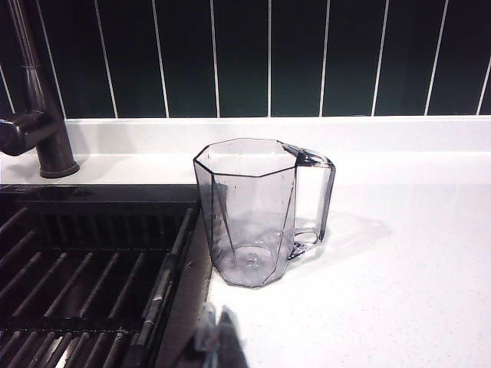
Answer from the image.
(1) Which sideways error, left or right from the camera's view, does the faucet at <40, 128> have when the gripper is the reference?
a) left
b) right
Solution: a)
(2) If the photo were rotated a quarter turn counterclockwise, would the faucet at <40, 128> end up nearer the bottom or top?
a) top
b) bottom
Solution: b)
